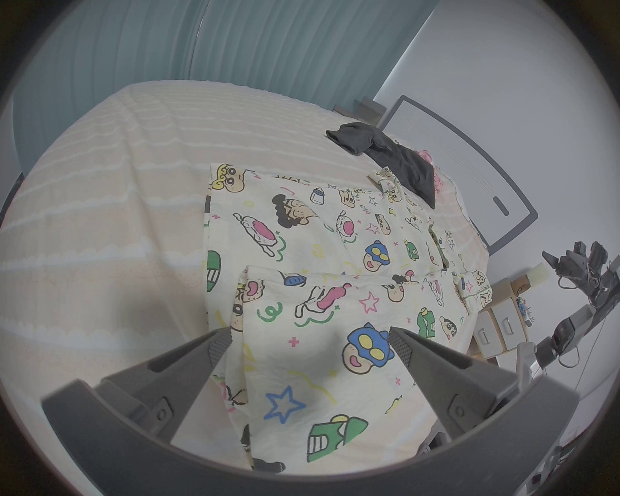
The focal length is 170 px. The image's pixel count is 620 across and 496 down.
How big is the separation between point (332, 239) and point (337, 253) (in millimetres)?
19

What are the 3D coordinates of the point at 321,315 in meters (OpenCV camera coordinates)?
(0.010, 0.058, 0.137)

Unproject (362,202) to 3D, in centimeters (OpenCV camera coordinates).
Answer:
(10.4, -8.8, 31.3)

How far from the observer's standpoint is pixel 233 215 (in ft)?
0.54

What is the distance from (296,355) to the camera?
109mm

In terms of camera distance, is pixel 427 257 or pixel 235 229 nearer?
pixel 235 229

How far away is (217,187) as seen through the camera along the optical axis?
0.18 meters

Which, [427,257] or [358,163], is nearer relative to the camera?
[427,257]

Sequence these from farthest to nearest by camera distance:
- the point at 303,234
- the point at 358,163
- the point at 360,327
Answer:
the point at 358,163 → the point at 303,234 → the point at 360,327

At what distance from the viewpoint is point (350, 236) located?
0.780 feet

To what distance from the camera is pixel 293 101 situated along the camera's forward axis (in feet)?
2.55

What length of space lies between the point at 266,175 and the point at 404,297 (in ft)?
0.81

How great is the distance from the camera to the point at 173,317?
9.8cm

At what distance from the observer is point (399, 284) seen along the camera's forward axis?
194mm

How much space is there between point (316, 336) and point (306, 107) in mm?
1081

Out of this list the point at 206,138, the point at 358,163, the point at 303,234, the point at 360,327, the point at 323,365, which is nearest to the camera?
the point at 323,365

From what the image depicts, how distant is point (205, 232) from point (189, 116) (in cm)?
37.5

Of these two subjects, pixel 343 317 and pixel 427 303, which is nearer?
pixel 343 317

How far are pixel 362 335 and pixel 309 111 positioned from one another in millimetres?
973

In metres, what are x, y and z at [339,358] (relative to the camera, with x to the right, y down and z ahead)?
(0.023, 0.085, 0.113)

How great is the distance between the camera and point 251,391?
79 millimetres

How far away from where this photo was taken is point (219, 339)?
0.08 meters

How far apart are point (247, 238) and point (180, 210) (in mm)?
84
